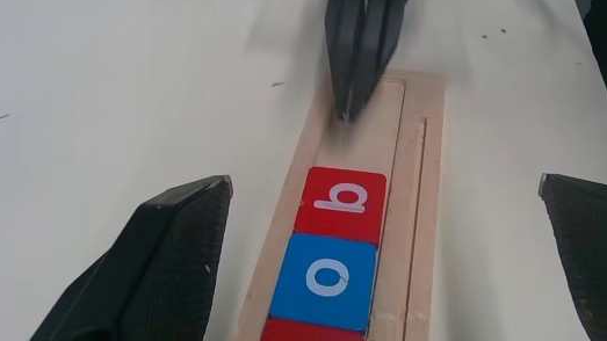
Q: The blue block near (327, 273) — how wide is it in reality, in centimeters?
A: Best guess: 3.1 centimeters.
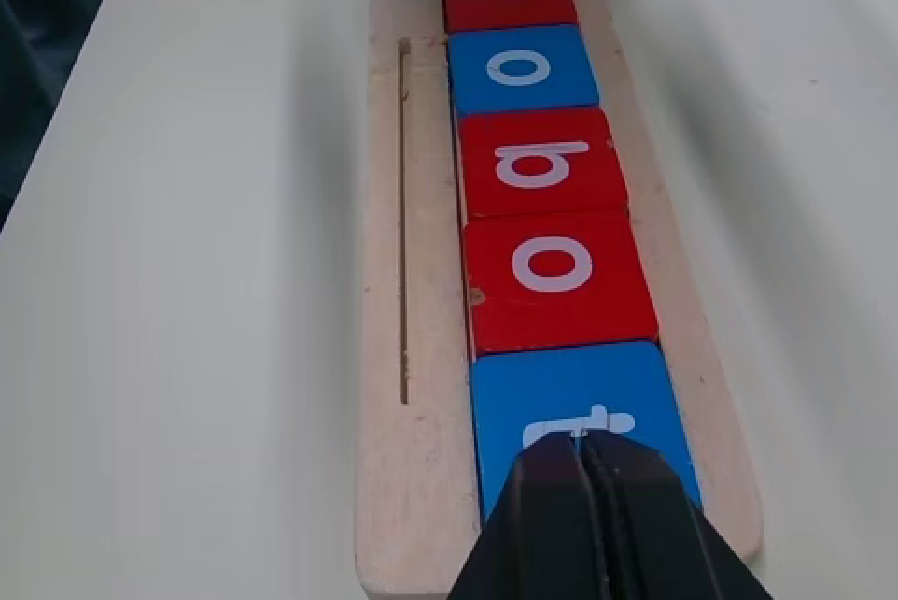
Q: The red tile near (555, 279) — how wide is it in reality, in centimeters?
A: Best guess: 3.0 centimeters.
